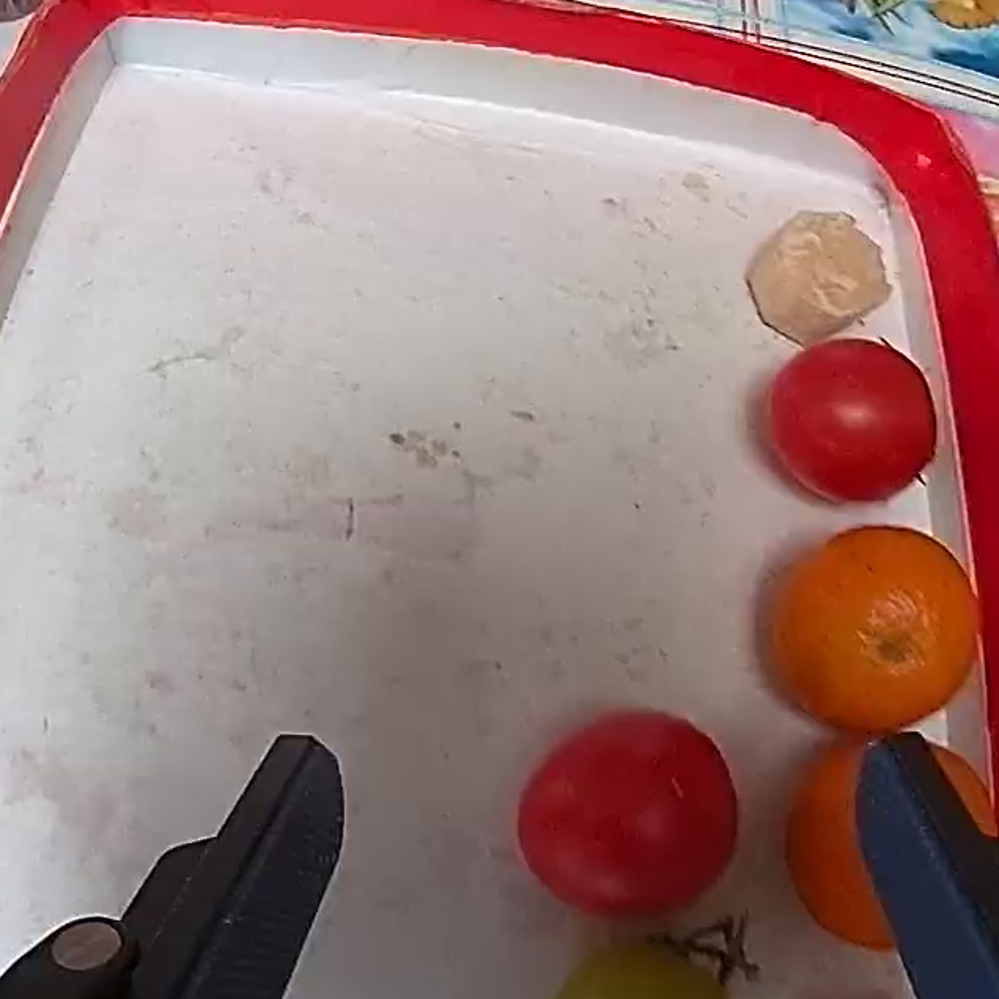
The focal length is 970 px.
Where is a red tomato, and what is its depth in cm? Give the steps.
Position in the image: (631, 817)
Opposite edges: (518, 814), (737, 814)
Span in pixels = 737 - 518 = 219 px
Actual span ≈ 3.2 cm
Distance from the camera = focal length * actual span / span in pixels = 970 * 3.2 / 219 = 14.2 cm
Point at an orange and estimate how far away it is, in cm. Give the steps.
Position in the image: (877, 611)
Opposite edges: (785, 693), (961, 568)
Span in pixels = sqrt((961 - 785)^2 + (693 - 568)^2) = 216 px
Actual span ≈ 3.6 cm
Distance from the camera = focal length * actual span / span in pixels = 970 * 3.6 / 216 = 16.2 cm
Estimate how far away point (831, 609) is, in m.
0.149
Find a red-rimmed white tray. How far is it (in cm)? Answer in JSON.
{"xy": [326, 356], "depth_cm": 17.4}
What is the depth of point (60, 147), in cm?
17.4
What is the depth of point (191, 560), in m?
0.154
